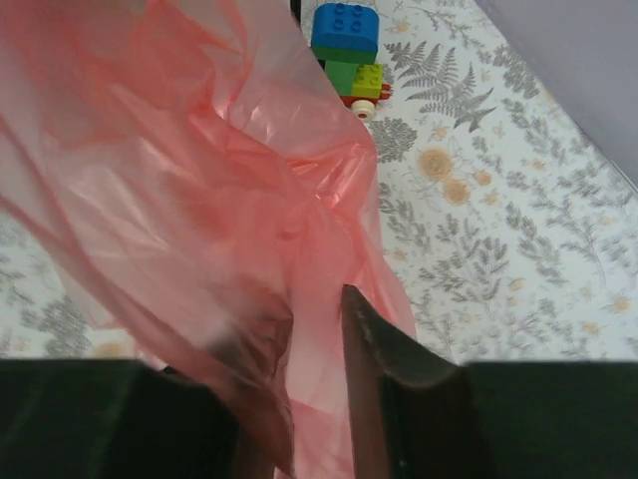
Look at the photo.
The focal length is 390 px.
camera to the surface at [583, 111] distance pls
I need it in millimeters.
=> about 470mm
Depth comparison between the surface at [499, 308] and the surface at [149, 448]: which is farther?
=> the surface at [499, 308]
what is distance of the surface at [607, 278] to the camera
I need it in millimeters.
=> about 427mm
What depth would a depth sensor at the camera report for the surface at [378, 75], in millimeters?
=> about 427mm
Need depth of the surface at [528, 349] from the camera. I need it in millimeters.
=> about 407mm
